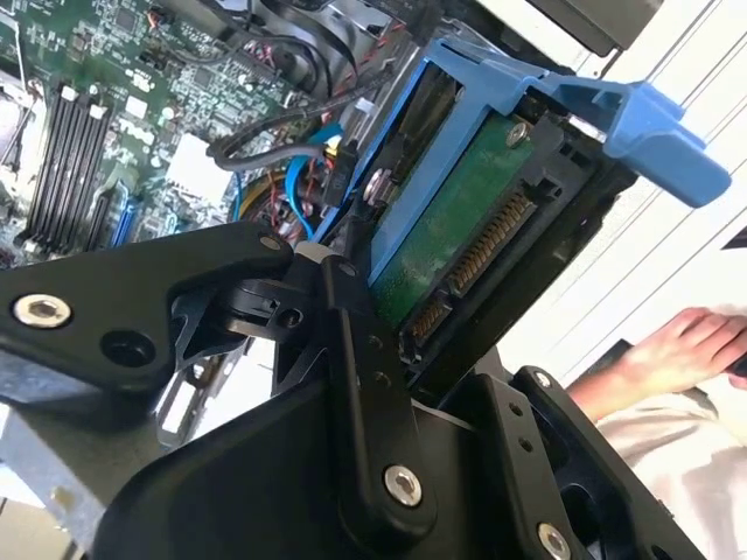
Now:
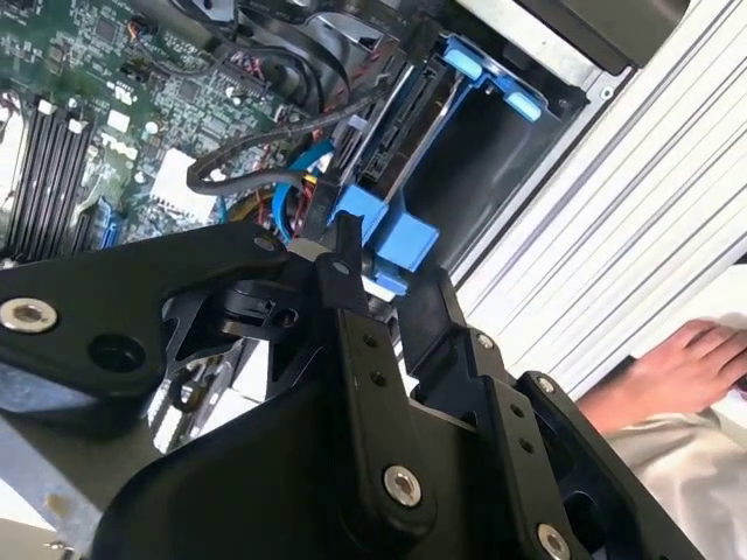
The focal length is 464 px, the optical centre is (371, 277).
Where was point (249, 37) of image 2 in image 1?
[260, 27]
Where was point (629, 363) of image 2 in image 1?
[624, 350]
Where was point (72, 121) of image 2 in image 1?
[93, 107]
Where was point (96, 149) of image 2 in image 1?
[114, 135]
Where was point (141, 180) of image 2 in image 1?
[157, 164]
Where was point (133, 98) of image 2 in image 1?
[151, 85]
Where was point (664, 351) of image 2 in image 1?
[659, 339]
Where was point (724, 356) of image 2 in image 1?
[717, 343]
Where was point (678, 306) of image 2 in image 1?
[669, 290]
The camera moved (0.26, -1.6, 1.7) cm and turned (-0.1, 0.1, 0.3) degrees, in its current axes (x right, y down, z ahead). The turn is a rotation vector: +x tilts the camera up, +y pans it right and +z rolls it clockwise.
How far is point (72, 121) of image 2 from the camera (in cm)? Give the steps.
In image 1: (93, 107)
Lens distortion: small
Without the rotation = (93, 107) rotated by (0.1, -0.1, -0.3) degrees = (91, 107)
Disparity in x = 91 - 72 = 19 px
Pixels from centre = 91 - 371 = -280 px
Depth = (focal length * move right - pixels from centre * move ahead) / disparity = (464 * 0.26 - (-280) * 1.7) / 19 = (120.64 - (-476)) / 19 = 596.64 / 19 = 31.4 cm
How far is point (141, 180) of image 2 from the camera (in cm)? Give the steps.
In image 1: (157, 164)
Lens distortion: small
Without the rotation = (157, 164) rotated by (0.1, -0.1, -0.3) degrees = (155, 164)
Disparity in y = 164 - 180 = -16 px
Pixels from centre = 164 - 277 = -113 px
Depth = (focal length * move down - pixels from centre * move ahead) / disparity = (464 * (-1.6) - (-113) * 1.7) / (-16) = (-742.4 - (-192.1)) / (-16) = -550.3 / (-16) = 34.4 cm
